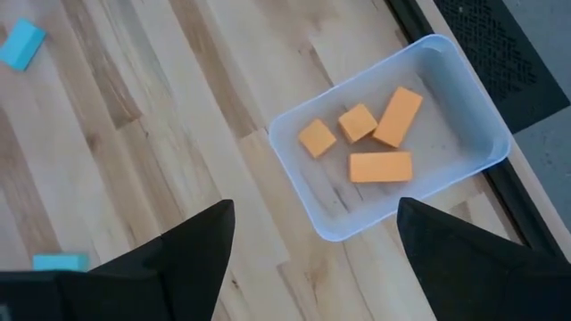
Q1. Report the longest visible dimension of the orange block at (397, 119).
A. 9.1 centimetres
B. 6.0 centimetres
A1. B.

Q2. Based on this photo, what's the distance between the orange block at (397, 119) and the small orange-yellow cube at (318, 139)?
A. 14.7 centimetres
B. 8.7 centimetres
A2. B.

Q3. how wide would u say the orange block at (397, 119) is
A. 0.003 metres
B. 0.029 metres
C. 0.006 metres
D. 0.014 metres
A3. B.

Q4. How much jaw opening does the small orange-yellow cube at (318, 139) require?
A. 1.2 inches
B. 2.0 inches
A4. A.

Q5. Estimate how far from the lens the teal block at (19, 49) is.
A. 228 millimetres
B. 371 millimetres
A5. B.

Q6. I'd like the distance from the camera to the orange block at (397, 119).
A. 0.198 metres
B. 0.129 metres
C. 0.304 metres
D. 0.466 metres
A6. C.

